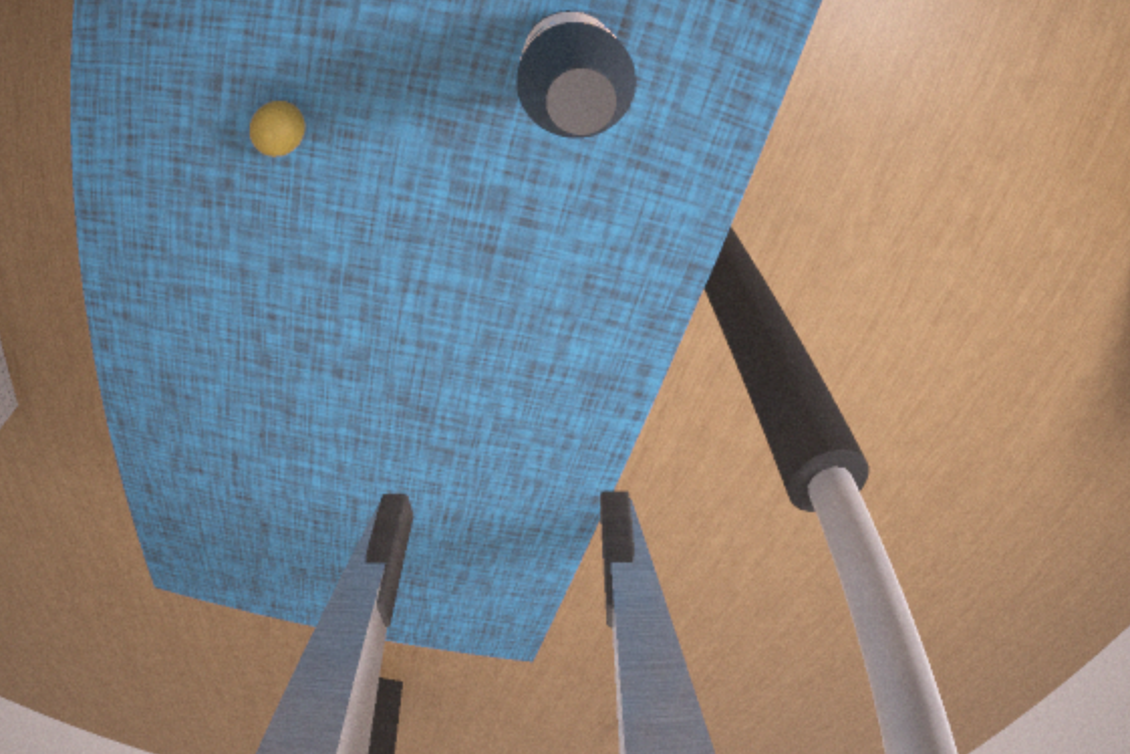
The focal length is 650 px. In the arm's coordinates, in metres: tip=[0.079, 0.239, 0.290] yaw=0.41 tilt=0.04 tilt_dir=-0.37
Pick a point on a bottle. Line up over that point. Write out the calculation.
Bottle: at (575, 87)
Where the gripper would land: (532, 109)
Gap right in the picture ≈ 0.023 m
Gap up in the picture ≈ 0.046 m
Picture right, in the arm's axes = (cos(yaw), sin(yaw)) = (cos(0.41), sin(0.41)) = (0.917, 0.399)
Picture up, in the arm's axes = (-sin(yaw), cos(yaw)) = (-0.399, 0.917)
Move = gap right × picture right + gap up × picture up = 0.023 × (0.917, 0.399) + 0.046 × (-0.399, 0.917) = (0.003, 0.051) m
New position = tip + move = (0.079, 0.239) + (0.003, 0.051) = (0.082, 0.290) m
Length of the move = √(0.003² + 0.051²) = 0.051 m
Lined up already (within 0.02 m)? 0.051 ≥ 0.02, so no
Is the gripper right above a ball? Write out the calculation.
Ball: at (276, 128)
Where the gripper would land: (532, 109)
Gap right in the picture ≈ -0.169 m
Gap up in the picture ≈ 0.012 m (as if seen from straight overhead; perspective puts the point's pixel below the landing spot)
Picture right, in the arm's axes = (cos(yaw), sin(yaw)) = (cos(0.41), sin(0.41)) = (0.917, 0.399)
Picture up, in the arm's axes = (-sin(yaw), cos(yaw)) = (-0.399, 0.917)
Move = gap right × picture right + gap up × picture up = -0.169 × (0.917, 0.399) + 0.012 × (-0.399, 0.917) = (-0.160, -0.056) m
New position = tip + move = (0.079, 0.239) + (-0.160, -0.056) = (-0.081, 0.183) m
Length of the move = √((-0.160)² + (-0.056)²) = 0.170 m
Lined up (within 0.02 m)? 0.170 ≥ 0.02, so no
